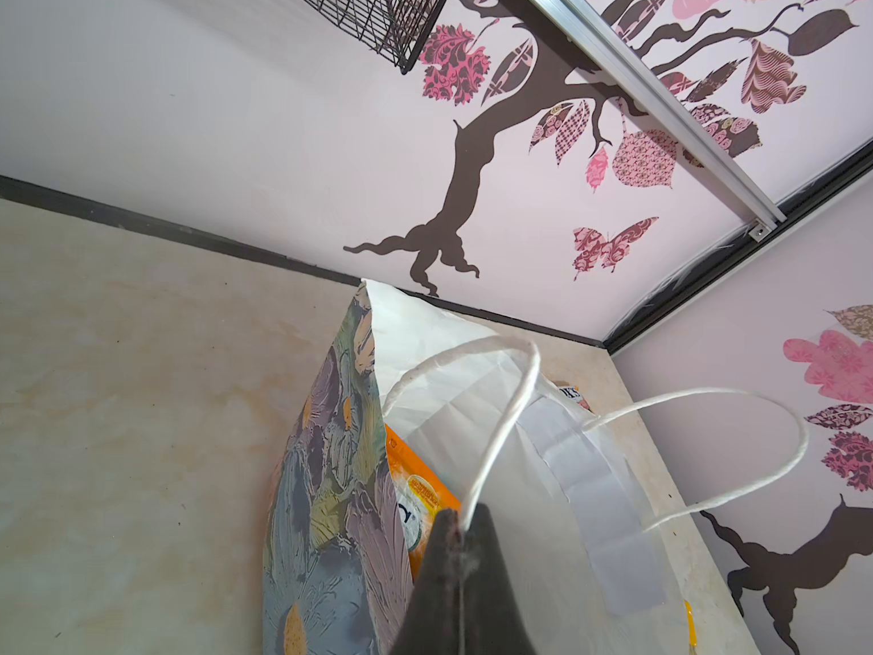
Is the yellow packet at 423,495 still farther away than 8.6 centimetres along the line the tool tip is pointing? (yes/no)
Yes
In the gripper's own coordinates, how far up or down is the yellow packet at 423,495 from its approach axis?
Down 14.1 centimetres
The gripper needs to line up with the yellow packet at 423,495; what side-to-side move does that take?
Left 2.4 centimetres
